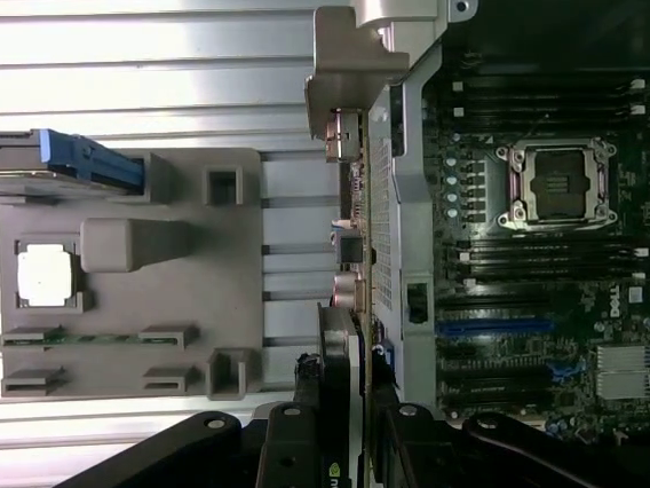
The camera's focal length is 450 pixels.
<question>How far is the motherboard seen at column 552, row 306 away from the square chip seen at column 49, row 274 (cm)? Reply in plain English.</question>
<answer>approx 41.3 centimeters</answer>
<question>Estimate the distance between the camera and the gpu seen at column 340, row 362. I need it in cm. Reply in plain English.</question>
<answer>Roughly 13.4 centimeters.</answer>
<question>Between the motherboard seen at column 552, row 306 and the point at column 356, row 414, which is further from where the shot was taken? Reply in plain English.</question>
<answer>The motherboard seen at column 552, row 306, I'd say.</answer>
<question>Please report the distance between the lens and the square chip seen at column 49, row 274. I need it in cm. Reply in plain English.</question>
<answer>The depth is 35.7 centimeters.</answer>
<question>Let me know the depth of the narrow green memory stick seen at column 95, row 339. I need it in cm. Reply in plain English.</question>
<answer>36.3 centimeters.</answer>
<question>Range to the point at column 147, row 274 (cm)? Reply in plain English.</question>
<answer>The depth is 37.6 centimeters.</answer>
